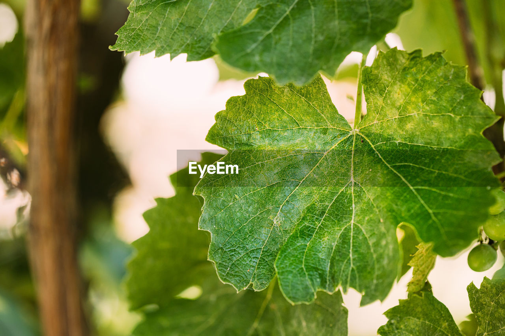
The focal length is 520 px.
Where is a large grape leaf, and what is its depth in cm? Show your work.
Position in the image: (346, 178)
Endpoints: (202, 228), (495, 120)
Size in pixels = √((495 − 202)² + (228 − 120)²) = 312 px
True size ≈ 12.3 cm
Depth = focal length × true size / size in pixels = 520 × 12.3 / 312 = 20.5 cm
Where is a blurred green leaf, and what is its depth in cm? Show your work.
Position in the image: (419, 317)
Endpoints: (388, 318), (452, 316)
Size in pixels = √((452 − 388)² + (318 − 316)²) = 64 px
True size ≈ 2.8 cm
Depth = focal length × true size / size in pixels = 520 × 2.8 / 64 = 22.8 cm
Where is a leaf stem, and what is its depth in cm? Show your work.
Position in the image: (359, 93)
Endpoints: (355, 127), (363, 54)
Size in pixels = √((363 − 355)² + (127 − 54)²) = 73 px
True size ≈ 3.1 cm
Depth = focal length × true size / size in pixels = 520 × 3.1 / 73 = 22.1 cm
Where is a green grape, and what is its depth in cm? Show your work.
Position in the image: (481, 257)
Endpoints: (470, 267), (494, 249)
Size in pixels = √((494 − 470)² + (267 − 249)²) = 30 px
True size ≈ 1.3 cm
Depth = focal length × true size / size in pixels = 520 × 1.3 / 30 = 22.5 cm
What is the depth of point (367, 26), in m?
0.18
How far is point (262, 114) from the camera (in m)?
0.21
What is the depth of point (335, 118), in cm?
21.7
